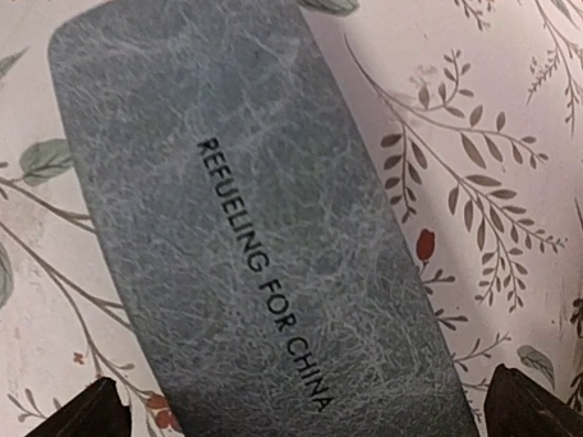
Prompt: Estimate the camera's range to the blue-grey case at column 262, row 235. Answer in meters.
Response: 0.094 m.

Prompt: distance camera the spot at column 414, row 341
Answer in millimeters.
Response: 95 mm.

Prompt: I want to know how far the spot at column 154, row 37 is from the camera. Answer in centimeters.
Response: 9.5 cm.

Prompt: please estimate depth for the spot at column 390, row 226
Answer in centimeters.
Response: 9.6 cm.

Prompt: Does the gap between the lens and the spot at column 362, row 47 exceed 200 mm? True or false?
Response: False.

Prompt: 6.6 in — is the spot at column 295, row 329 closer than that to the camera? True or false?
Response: True.

